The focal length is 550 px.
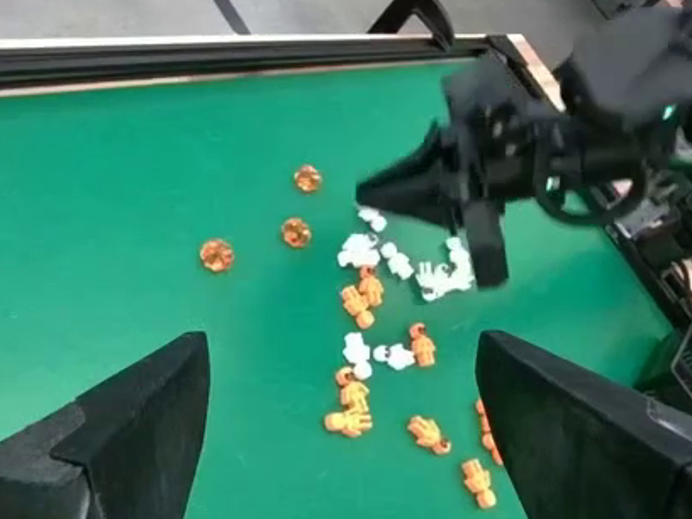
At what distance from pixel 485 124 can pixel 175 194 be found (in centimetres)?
21.8

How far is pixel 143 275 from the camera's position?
1.134ft

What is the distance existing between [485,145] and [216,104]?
22.9 cm

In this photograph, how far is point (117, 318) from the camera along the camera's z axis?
323 millimetres

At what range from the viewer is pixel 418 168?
389 mm

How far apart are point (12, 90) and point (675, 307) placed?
771 millimetres

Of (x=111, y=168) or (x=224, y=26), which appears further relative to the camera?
(x=224, y=26)

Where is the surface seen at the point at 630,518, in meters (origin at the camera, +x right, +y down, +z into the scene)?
(0.034, 0.031, 0.069)

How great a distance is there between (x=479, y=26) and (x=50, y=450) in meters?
3.447

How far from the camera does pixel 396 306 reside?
1.532ft

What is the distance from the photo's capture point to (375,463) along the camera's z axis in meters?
0.382

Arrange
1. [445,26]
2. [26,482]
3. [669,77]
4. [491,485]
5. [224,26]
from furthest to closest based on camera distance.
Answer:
[224,26]
[445,26]
[491,485]
[669,77]
[26,482]

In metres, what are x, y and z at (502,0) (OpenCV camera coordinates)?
(0.971, -1.618, 3.535)

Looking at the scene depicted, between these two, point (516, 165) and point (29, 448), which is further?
point (516, 165)

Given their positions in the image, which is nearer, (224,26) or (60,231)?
(60,231)

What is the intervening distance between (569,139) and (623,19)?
0.228 ft

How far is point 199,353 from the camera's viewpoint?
95 millimetres

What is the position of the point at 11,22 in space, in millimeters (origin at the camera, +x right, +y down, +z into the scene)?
(-912, -646, 1407)

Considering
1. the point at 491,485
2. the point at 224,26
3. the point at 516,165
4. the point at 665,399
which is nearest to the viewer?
the point at 516,165

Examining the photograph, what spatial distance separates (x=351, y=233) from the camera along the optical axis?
0.477 meters

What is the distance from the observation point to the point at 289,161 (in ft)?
1.560

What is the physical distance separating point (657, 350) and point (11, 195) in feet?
2.229

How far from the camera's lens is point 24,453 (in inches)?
2.24
